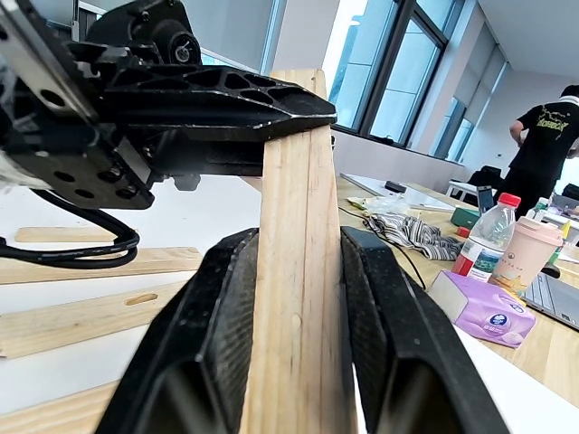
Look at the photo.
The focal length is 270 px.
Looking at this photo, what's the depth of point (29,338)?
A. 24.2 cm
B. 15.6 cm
A
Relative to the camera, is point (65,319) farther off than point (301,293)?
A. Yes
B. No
A
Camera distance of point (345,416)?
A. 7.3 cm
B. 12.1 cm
A
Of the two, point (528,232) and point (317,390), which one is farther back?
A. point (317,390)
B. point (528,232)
B
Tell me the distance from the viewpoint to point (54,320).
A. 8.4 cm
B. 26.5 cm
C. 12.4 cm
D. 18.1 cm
B
